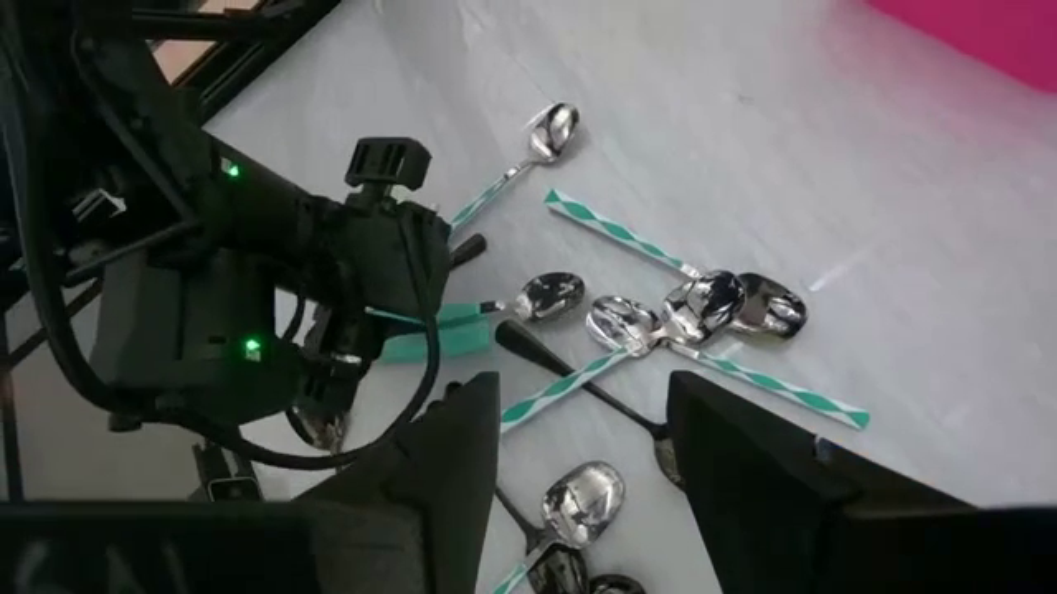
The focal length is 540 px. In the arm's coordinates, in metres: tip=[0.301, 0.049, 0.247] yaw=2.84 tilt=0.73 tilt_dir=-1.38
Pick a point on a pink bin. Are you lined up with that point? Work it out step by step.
Pink bin: at (1000, 30)
Where the gripper would land if lowered straight down: (705, 431)
Gap right in the picture ≈ 0.185 m
Gap up in the picture ≈ 0.226 m
Picture right, in the arm's axes = (cos(yaw), sin(yaw)) = (cos(2.84), sin(2.84)) = (-0.955, 0.297)
Picture up, in the arm's axes = (-sin(yaw), cos(yaw)) = (-0.297, -0.955)
Move = gap right × picture right + gap up × picture up = 0.185 × (-0.955, 0.297) + 0.226 × (-0.297, -0.955) = (-0.244, -0.161) m
Goal = tip + move = (0.301, 0.049) + (-0.244, -0.161) = (0.057, -0.112) m
Distance to move = √((-0.244)² + (-0.161)²) = 0.292 m
Lined up (within 0.02 m)? 0.292 ≥ 0.02, so no
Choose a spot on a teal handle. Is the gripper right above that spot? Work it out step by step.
Teal handle: at (559, 203)
Where the gripper would land if lowered straight down: (705, 431)
Gap right in the picture ≈ -0.092 m
Gap up in the picture ≈ 0.168 m
Picture right, in the arm's axes = (cos(yaw), sin(yaw)) = (cos(2.84), sin(2.84)) = (-0.955, 0.297)
Picture up, in the arm's axes = (-sin(yaw), cos(yaw)) = (-0.297, -0.955)
Move = gap right × picture right + gap up × picture up = -0.092 × (-0.955, 0.297) + 0.168 × (-0.297, -0.955) = (0.038, -0.188) m
Goal = tip + move = (0.301, 0.049) + (0.038, -0.188) = (0.339, -0.139) m
Distance to move = √(0.038² + (-0.188)²) = 0.192 m
Lined up (within 0.02 m)? 0.192 ≥ 0.02, so no
